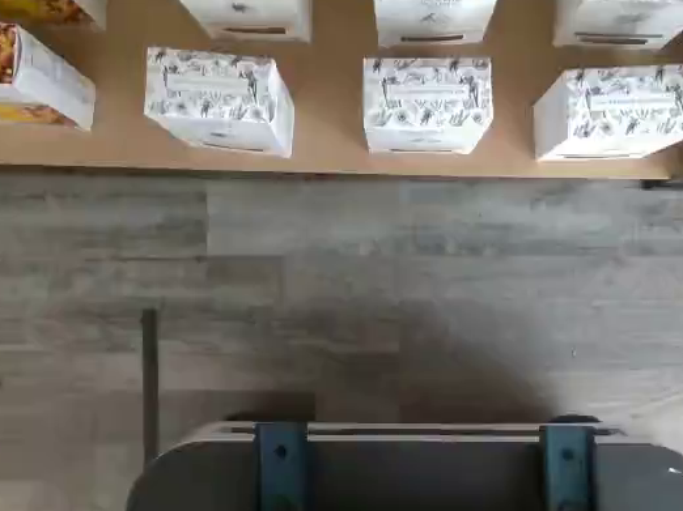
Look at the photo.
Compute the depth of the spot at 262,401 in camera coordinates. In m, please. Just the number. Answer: 1.013
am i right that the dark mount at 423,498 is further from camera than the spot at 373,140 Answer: no
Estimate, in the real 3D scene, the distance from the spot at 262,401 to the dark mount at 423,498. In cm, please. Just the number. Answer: 38.5
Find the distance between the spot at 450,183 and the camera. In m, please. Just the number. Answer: 1.009
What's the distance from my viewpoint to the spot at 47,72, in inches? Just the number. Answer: 32.2
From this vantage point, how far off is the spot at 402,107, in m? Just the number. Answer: 0.753
